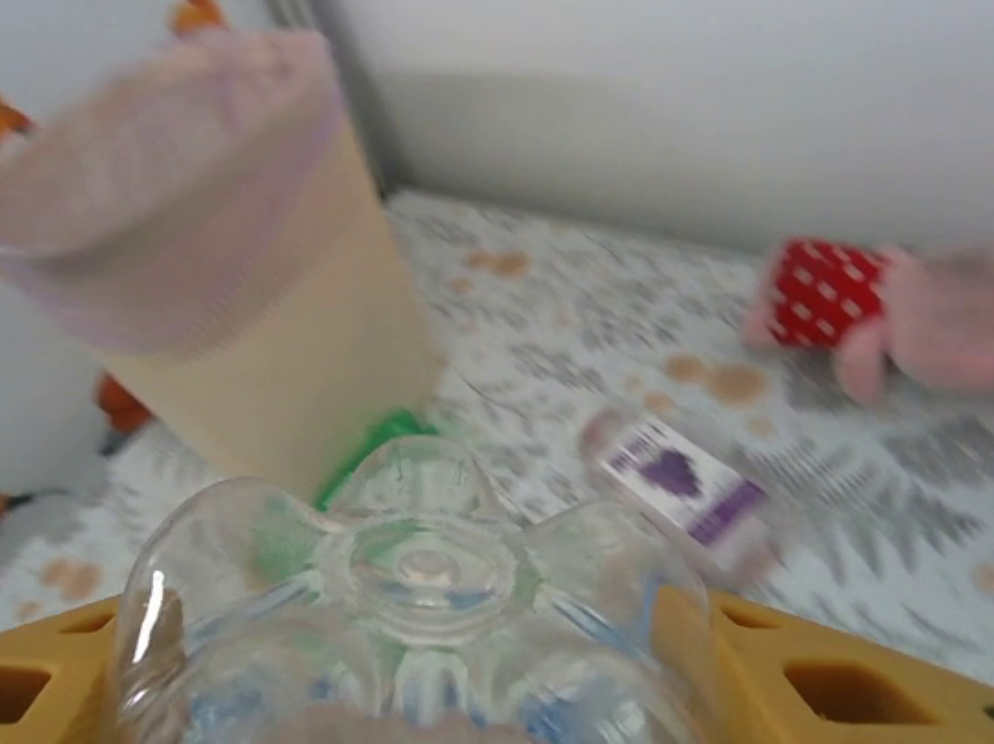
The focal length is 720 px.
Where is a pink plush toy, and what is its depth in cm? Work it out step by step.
Position in the image: (878, 307)
Edge pixels: (866, 404), (872, 250)
Apparent size = √((872 − 866)² + (404 − 250)²) = 154 px
True size ≈ 10.6 cm
Depth = focal length × true size ÷ apparent size = 720 × 10.6 ÷ 154 = 49.6 cm
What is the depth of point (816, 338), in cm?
50.1
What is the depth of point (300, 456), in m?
0.529
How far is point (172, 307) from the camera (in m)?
0.409
